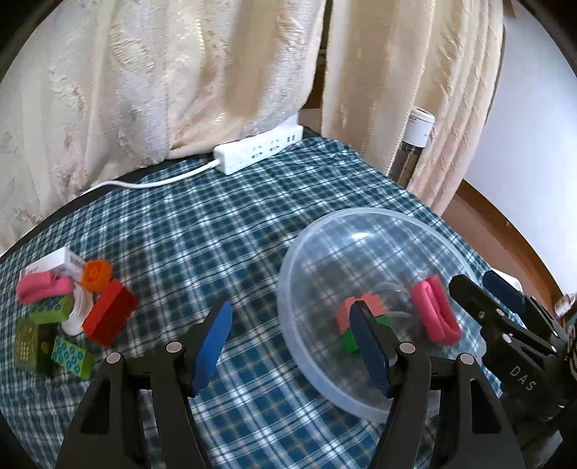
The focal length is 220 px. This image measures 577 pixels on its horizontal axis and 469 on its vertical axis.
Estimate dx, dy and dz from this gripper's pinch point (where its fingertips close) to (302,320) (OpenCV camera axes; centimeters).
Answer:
(1.2, 3.3, 6.0)

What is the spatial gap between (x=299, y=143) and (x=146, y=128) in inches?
11.00

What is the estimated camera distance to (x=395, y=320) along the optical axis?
193mm

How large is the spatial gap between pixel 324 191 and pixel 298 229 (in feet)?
0.309

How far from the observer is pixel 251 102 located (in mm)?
285

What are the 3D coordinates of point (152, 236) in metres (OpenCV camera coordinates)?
(-0.171, -0.009, 0.241)

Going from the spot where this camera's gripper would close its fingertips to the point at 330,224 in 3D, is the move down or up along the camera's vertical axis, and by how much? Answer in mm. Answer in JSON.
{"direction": "up", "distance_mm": 56}

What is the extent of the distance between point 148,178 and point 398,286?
0.414 meters

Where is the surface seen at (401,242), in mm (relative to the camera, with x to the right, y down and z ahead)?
(146, -2, 262)

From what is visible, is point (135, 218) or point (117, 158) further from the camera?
point (117, 158)

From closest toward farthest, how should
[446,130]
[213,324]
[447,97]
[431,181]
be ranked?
1. [213,324]
2. [447,97]
3. [446,130]
4. [431,181]

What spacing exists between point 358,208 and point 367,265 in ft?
0.215

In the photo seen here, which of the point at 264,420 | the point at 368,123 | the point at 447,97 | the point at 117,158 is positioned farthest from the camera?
the point at 447,97

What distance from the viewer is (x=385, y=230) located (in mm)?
271

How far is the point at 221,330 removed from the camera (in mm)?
97

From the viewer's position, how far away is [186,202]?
0.935 ft

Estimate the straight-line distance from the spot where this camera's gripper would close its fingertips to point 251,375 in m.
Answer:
0.080

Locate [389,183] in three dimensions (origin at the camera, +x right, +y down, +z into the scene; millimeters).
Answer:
(177, -108, 355)

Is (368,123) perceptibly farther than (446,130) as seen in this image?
No

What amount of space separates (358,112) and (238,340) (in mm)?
529

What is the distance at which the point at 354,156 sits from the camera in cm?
42.1

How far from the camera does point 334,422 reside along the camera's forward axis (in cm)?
13.1

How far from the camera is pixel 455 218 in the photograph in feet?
5.085

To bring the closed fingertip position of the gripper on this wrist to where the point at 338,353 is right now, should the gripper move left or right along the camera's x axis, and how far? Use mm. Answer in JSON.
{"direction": "right", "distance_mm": 42}

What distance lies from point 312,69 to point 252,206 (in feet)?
0.861

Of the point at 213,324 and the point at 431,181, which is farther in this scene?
the point at 431,181

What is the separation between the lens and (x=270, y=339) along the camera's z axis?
0.581 ft
